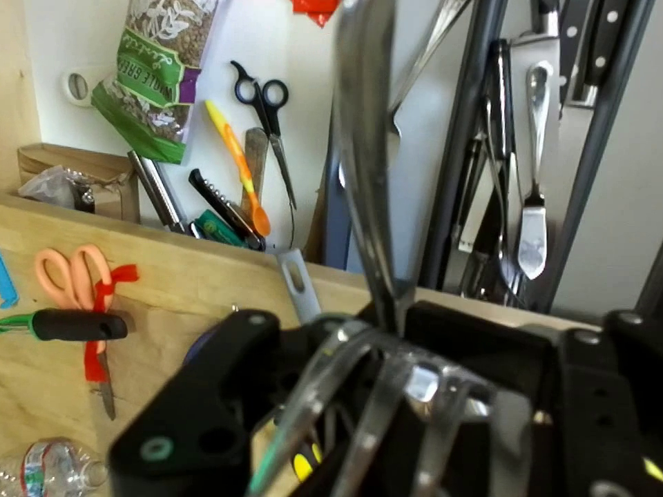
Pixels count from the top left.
Prompt: Find the distance between the spot at pixel (4, 371) and the camera. [millimeters]
Response: 545 millimeters

Prompt: From this vantage point, how far off is the metal stem seen at (367, 138) (millimeters)?
Response: 125 millimeters

Prompt: From the camera's point of view, is the spot at pixel (77, 173) or the spot at pixel (61, 213) farther away?
Response: the spot at pixel (77, 173)

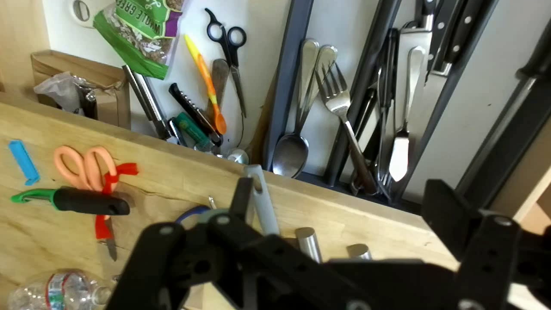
Prompt: Find the distance between the probable centre-frame spoon seen at (286, 155) and the camera. [millimeters]
Response: 518 millimeters

Prompt: From this vantage point, how far off is the spot at pixel (530, 82) (millimeters)?
Response: 399 millimeters

Prompt: From the camera's point of view, is the spot at pixel (112, 163) or the spot at pixel (178, 54) farther away?
Response: the spot at pixel (178, 54)

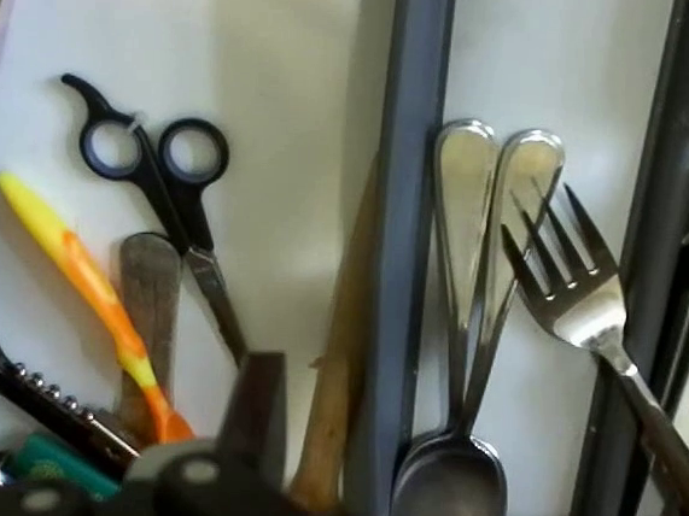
Prompt: Find the distance between the spot at pixel (622, 334) and the camera. [millimeters]
Response: 379 millimeters

Prompt: From this vantage point, how far off is the spot at pixel (576, 422) (millimeters)?
Response: 409 millimeters

